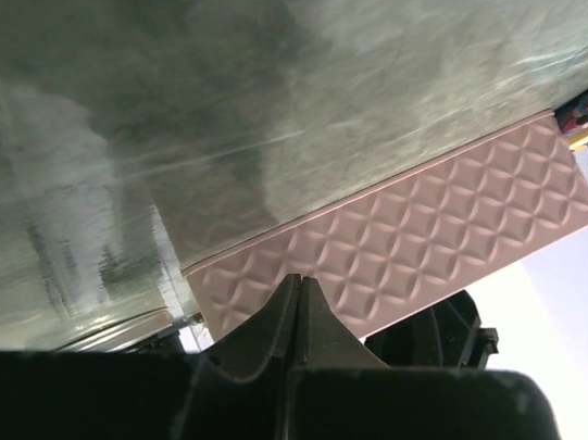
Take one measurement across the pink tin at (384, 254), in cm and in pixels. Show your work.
True span ≈ 15.8 cm
Opposite edges: (213, 329), (579, 169)
Span in the image = sqrt((579 - 213)^2 + (329 - 169)^2) = 399 px
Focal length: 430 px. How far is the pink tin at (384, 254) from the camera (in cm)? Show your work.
Depth = focal length * true span / span in the image = 430 * 15.8 / 399 = 17.0 cm
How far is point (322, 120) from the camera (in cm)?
7.2
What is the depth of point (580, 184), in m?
0.171
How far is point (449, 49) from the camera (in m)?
0.065
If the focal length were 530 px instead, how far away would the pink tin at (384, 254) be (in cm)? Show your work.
Depth = focal length * true span / span in the image = 530 * 15.8 / 399 = 21.0 cm
